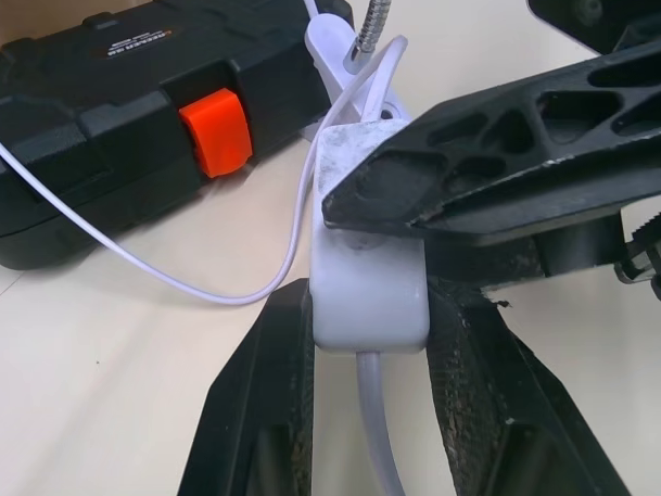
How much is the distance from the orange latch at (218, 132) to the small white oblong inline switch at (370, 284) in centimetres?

16.0

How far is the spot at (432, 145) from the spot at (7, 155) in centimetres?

16.2

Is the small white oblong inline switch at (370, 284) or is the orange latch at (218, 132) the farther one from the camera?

orange latch

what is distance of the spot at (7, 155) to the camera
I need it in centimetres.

15.8

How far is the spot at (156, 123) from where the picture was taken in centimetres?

19.2

